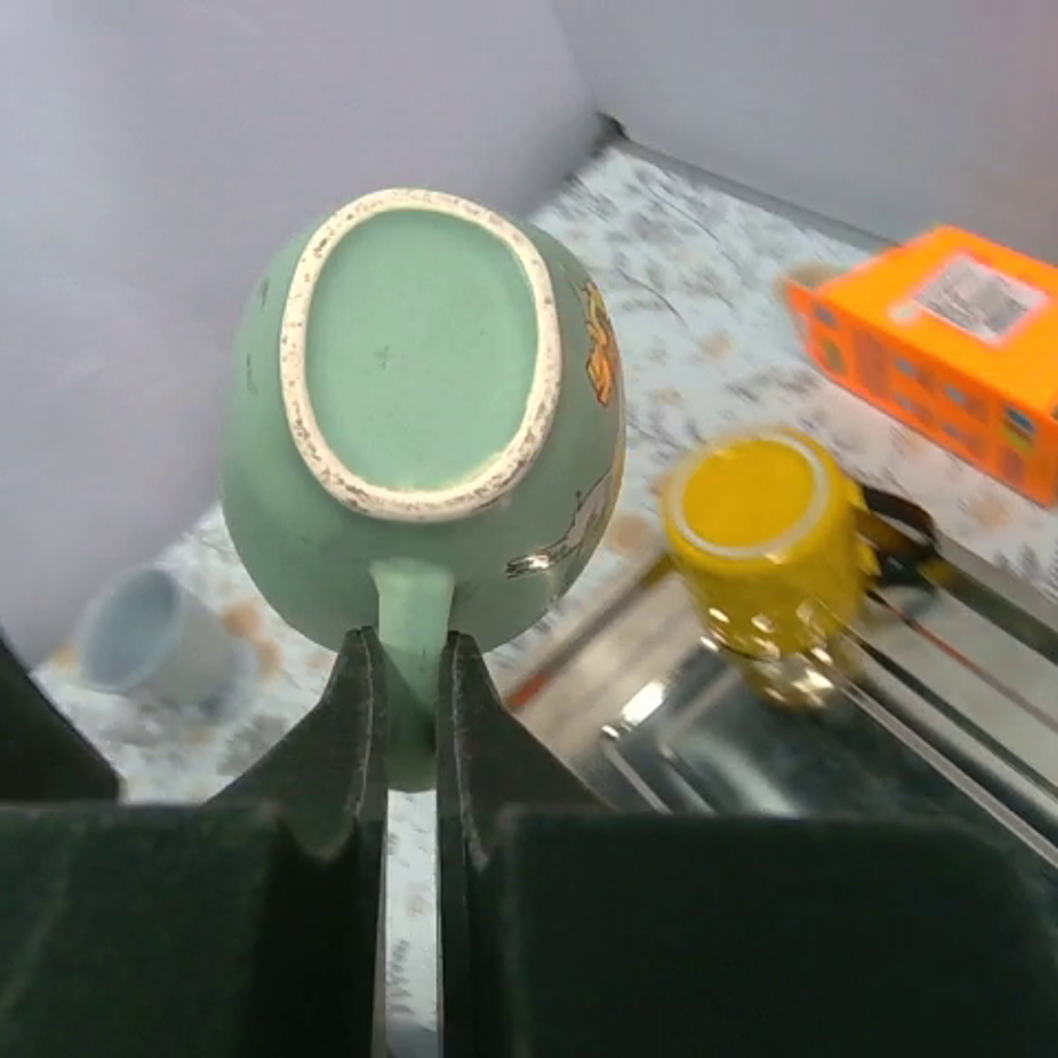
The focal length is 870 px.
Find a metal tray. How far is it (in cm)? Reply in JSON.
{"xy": [984, 717], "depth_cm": 38.5}
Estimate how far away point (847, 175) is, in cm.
54.4
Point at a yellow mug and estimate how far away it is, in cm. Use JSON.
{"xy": [783, 545], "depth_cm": 37.7}
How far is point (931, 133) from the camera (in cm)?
47.1
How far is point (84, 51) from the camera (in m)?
0.53
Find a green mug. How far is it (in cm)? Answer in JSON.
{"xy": [424, 446], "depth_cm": 12.3}
